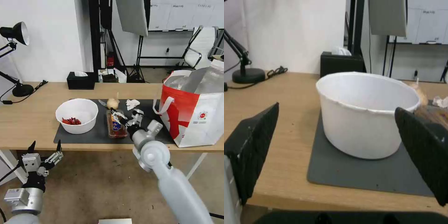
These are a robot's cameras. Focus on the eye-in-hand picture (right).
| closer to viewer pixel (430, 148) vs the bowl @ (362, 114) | pixel (430, 148) |
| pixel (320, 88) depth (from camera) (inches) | 14.1 |
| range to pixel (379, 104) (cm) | 43.5 |
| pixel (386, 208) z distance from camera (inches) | 9.3 |
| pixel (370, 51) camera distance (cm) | 292.0 |
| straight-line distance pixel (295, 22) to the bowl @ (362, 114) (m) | 0.671 |
